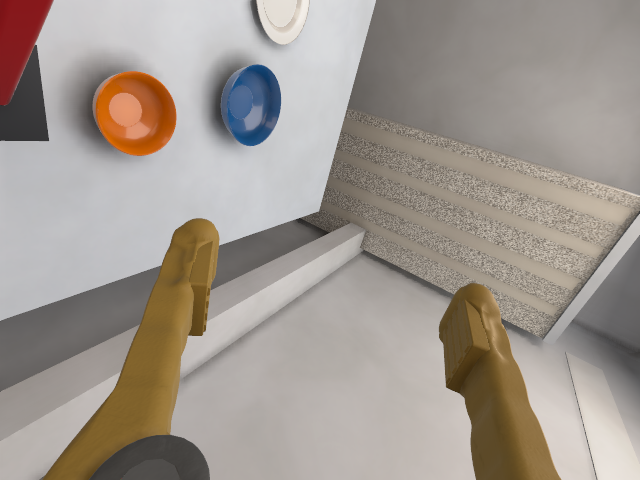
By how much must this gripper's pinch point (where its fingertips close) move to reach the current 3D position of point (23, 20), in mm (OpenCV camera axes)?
(-201, -161, 66)

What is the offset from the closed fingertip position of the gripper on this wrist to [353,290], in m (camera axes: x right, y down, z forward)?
(0.155, 0.227, 1.346)

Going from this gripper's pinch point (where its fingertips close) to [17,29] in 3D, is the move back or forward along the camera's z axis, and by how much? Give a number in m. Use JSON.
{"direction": "forward", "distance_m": 0.071}

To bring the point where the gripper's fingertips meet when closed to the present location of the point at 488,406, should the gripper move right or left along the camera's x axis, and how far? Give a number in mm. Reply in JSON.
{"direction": "right", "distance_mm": 40}

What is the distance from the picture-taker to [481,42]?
65.02 inches

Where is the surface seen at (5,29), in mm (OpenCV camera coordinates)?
(-208, -139, 203)

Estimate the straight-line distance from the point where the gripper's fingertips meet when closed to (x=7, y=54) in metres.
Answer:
0.291

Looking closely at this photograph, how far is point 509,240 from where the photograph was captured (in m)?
1.400

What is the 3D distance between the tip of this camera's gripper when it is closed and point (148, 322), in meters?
0.076

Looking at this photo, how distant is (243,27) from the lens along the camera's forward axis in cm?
66.4

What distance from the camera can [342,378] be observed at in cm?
100.4

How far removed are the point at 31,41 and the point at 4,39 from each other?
0.014 meters

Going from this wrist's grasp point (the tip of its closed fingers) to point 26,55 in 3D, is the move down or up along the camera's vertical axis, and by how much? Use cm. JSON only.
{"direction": "up", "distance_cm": 15.5}

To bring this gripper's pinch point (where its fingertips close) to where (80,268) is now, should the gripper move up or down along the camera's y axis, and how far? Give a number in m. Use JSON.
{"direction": "down", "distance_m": 0.038}

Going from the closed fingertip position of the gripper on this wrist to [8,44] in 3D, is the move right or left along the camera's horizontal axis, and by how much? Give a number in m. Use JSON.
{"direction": "left", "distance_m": 0.224}

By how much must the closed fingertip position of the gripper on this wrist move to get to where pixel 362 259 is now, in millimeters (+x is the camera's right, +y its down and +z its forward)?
(242, 97, 1661)

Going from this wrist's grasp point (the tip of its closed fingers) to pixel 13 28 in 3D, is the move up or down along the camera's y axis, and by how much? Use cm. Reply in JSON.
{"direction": "up", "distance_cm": 15.7}

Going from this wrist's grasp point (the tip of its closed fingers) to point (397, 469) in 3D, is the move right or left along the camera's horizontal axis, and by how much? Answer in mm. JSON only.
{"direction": "right", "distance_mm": 194}

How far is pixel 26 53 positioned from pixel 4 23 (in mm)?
31

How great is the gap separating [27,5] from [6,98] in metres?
0.116
